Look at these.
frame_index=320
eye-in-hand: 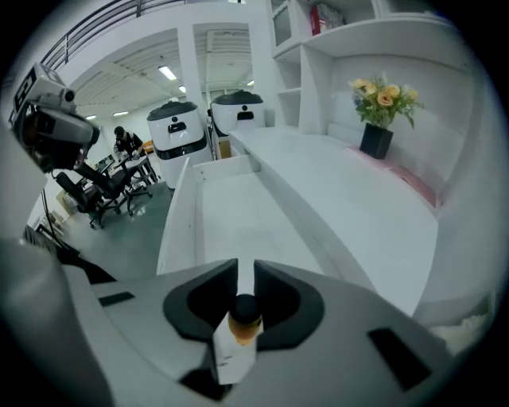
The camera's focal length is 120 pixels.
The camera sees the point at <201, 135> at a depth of 43.4 in.
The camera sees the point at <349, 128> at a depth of 19.0 in.
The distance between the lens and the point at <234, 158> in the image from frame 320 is 18.7 in.
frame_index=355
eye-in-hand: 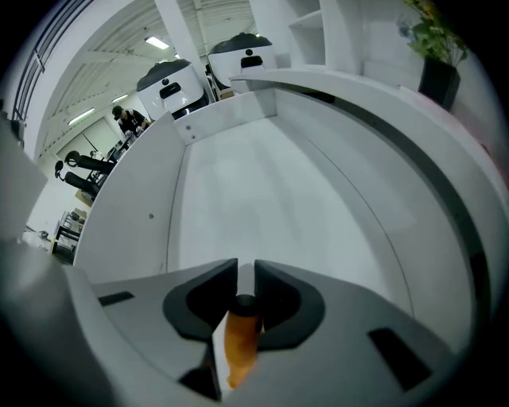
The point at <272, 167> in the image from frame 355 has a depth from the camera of 7.7 in.
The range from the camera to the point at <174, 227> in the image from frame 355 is 6.8 in.
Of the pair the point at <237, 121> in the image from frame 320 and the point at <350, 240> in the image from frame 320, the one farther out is the point at <237, 121> in the image from frame 320.
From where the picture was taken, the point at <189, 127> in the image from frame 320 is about 38.1 in away.
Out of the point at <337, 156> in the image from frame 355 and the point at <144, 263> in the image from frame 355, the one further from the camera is the point at <337, 156> in the image from frame 355.
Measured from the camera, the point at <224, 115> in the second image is 11.1 in away.
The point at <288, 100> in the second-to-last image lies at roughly 27.1 in from the camera.
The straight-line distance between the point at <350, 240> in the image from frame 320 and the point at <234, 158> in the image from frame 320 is 18.2 in.
